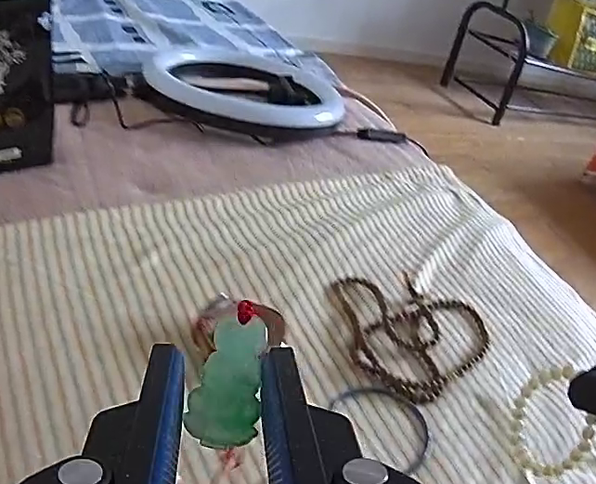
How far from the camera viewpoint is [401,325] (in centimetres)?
43.5

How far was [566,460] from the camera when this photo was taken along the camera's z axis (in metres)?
0.36

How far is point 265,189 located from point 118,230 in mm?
155

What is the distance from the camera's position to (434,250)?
1.727 ft

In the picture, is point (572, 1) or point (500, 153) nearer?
point (500, 153)

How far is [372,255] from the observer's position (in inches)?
19.46

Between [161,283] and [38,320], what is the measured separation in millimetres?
95

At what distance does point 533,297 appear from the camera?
51.7 centimetres

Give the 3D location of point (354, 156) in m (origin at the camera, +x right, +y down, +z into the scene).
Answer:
(0.066, -0.098, 0.653)

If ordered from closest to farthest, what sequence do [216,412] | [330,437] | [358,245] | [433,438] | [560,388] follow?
[330,437] → [216,412] → [433,438] → [560,388] → [358,245]

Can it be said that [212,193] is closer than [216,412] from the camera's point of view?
No

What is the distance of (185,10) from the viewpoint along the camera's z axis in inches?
41.38

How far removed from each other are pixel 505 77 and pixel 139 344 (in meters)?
2.50

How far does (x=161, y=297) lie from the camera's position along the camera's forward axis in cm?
38.8

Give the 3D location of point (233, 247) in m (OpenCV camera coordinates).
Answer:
(-0.051, 0.004, 0.452)

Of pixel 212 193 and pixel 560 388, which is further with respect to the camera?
pixel 212 193

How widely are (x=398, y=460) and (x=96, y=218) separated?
288 millimetres

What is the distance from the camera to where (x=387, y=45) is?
2.21m

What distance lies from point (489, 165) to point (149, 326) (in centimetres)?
146.2

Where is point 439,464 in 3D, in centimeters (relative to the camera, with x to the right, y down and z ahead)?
(9.4, 14.1, 34.1)

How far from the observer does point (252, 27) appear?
41.25 inches

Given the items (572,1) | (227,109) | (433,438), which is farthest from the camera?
(572,1)

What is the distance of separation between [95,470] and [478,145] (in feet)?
5.92
